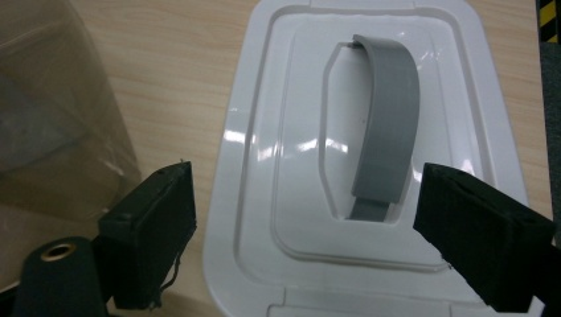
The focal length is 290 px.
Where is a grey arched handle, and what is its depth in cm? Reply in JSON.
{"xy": [388, 143], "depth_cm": 13.7}
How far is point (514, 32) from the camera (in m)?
0.209
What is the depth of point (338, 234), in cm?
15.2
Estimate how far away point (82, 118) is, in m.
0.201
